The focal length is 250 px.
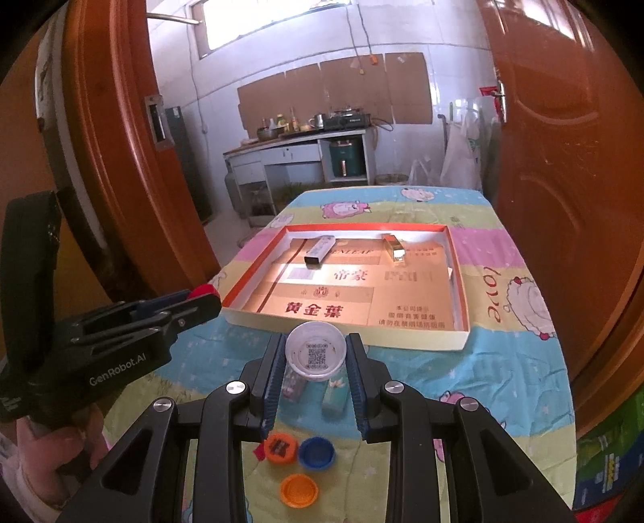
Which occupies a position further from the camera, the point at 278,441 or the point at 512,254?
the point at 512,254

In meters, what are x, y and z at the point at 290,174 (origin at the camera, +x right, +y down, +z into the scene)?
(-0.250, -0.912, 2.113)

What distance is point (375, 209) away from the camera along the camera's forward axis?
1.778 feet

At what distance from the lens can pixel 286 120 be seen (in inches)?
78.92

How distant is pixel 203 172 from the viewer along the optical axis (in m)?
2.652

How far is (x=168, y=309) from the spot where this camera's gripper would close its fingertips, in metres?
0.099

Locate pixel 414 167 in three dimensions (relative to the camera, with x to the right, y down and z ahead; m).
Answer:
(0.540, -0.601, 1.215)

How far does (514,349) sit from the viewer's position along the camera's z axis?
0.202 meters

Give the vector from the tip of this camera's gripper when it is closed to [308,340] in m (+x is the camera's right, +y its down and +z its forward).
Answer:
(-0.006, -0.006, -0.013)

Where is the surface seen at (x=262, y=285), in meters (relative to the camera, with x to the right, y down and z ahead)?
(-0.086, 0.016, 0.381)

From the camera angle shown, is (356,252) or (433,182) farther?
(433,182)

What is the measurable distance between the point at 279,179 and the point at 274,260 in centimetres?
182.0

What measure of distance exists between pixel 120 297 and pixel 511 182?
1.213 meters

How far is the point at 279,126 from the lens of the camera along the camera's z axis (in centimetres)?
177.8

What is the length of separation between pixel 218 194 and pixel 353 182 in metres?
1.803

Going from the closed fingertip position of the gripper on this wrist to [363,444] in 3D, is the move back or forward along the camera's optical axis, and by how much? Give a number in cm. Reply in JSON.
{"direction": "forward", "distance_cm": 4.4}

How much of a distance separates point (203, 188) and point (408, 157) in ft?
7.662

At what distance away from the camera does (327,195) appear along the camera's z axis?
686mm

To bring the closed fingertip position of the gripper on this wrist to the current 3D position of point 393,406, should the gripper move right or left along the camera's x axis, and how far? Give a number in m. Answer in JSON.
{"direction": "right", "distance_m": 0.023}

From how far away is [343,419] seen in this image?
19.6 cm

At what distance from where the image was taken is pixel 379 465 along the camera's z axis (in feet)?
0.507

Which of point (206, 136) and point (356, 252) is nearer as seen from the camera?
point (356, 252)

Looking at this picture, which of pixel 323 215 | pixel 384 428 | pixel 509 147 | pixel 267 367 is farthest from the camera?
pixel 509 147

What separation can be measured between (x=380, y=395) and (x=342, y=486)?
0.149 meters

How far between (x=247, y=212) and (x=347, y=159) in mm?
1081

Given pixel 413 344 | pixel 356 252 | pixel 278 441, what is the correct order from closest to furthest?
1. pixel 278 441
2. pixel 413 344
3. pixel 356 252

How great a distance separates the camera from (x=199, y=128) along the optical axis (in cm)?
230.0
